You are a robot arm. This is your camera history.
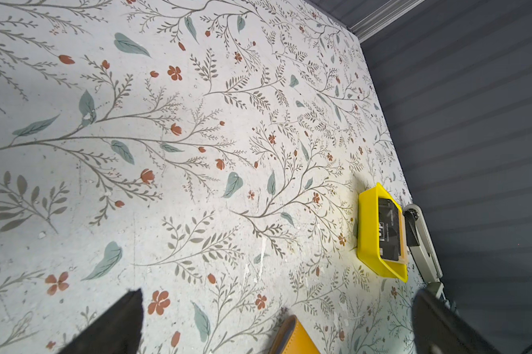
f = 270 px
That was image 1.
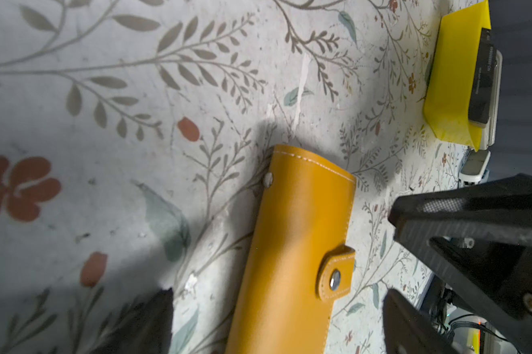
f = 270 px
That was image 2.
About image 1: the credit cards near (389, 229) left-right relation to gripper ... right
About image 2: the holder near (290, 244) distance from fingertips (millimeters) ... 25
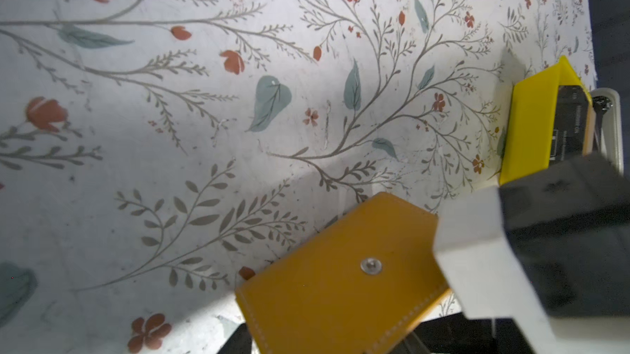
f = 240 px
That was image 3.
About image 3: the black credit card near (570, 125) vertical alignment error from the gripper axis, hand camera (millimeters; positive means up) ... +47
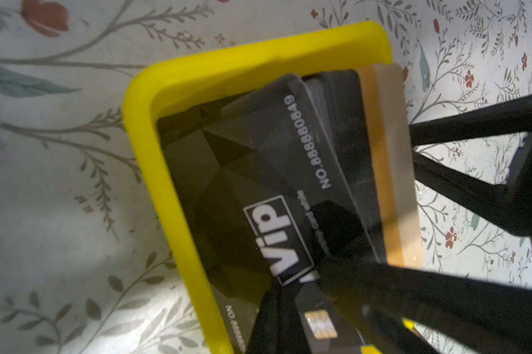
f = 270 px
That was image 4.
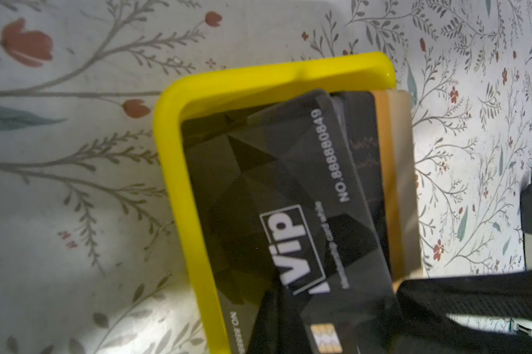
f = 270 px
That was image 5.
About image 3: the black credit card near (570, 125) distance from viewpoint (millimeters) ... 230
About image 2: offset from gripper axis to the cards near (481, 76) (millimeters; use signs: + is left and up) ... [-216, +27]
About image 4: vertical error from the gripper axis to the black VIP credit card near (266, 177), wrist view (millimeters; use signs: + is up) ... +44
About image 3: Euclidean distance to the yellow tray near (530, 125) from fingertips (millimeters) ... 276
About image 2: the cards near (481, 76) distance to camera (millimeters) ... 280
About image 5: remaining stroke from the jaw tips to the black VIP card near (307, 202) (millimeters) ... 7
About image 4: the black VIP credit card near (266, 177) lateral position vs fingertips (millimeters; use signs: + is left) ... +2
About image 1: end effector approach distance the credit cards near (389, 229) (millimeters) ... 277
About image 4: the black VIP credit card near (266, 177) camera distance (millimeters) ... 83
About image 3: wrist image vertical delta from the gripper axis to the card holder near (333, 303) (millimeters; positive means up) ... +8
